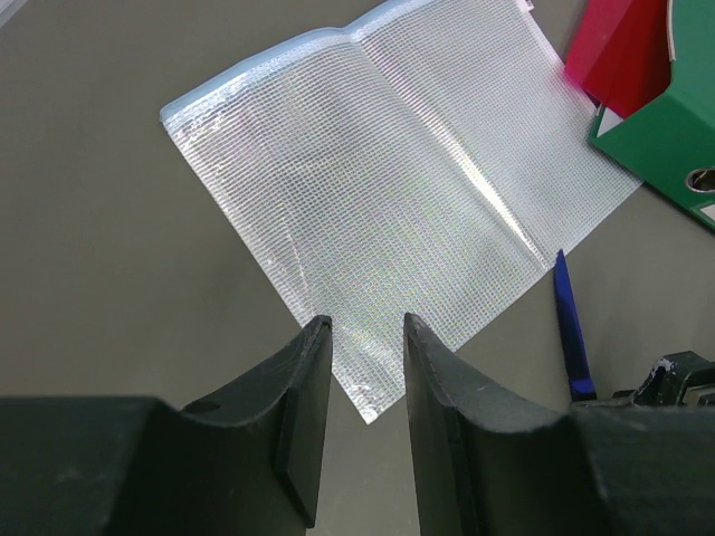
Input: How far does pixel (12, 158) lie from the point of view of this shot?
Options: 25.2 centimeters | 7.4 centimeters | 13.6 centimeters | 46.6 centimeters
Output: 25.2 centimeters
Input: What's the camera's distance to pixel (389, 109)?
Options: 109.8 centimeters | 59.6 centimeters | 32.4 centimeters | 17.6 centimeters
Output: 32.4 centimeters
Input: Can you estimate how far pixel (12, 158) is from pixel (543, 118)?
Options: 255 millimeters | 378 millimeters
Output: 378 millimeters
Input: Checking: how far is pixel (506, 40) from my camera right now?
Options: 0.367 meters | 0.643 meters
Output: 0.367 meters
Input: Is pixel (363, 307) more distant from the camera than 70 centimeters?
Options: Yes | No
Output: No
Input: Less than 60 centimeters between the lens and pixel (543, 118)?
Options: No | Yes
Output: Yes
